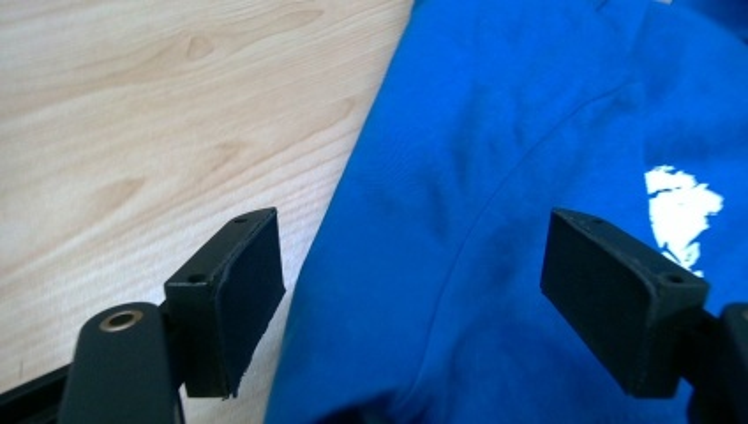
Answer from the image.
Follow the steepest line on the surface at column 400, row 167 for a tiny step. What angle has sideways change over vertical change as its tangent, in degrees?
86

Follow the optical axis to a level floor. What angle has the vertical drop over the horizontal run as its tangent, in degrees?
62

